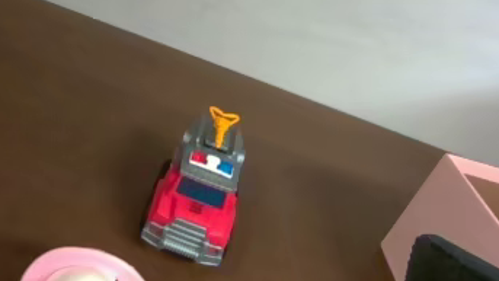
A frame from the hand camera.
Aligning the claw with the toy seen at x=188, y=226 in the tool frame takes 1 mm to the right and 139 mm down.
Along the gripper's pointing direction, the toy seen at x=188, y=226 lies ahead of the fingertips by 168 mm.
